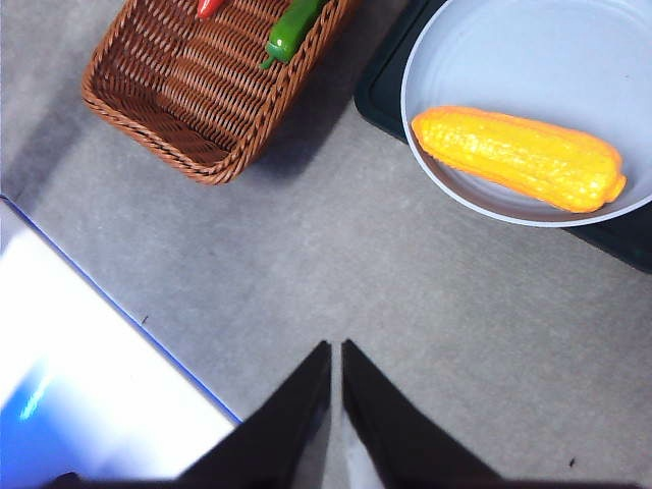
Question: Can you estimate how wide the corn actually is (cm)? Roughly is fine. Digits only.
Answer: 4

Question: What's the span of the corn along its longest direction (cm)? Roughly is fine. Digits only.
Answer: 13

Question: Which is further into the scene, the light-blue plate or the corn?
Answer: light-blue plate

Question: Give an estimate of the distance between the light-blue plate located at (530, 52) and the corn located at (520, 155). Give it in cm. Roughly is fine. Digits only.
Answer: 11

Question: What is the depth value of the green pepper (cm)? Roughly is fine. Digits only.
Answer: 36

